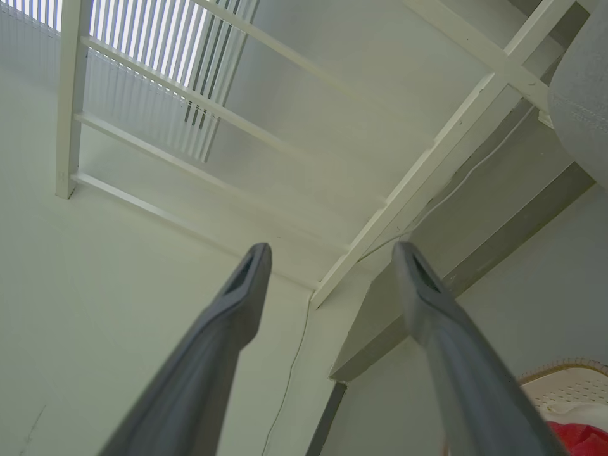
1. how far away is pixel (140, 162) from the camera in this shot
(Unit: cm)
101.6 centimetres
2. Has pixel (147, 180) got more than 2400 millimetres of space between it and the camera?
no
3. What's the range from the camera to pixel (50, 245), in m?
0.947 metres
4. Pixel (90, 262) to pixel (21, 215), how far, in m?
0.246 metres
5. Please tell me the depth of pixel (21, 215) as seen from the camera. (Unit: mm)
943 millimetres
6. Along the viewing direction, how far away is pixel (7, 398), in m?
0.865 metres
